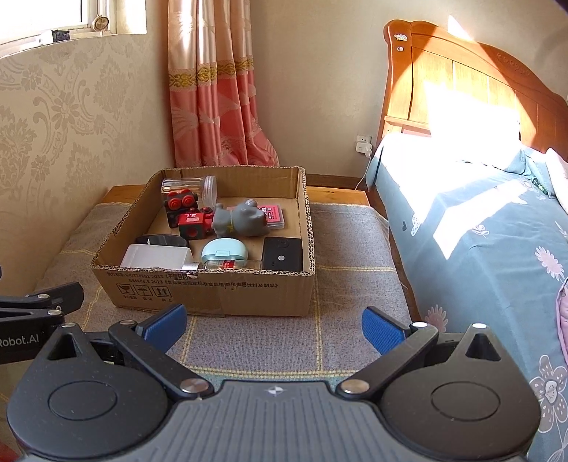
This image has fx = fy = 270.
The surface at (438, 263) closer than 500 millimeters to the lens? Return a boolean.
False
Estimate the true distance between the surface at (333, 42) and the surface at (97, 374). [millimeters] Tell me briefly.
I get 1516 millimeters.
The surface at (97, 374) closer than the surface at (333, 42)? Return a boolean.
True
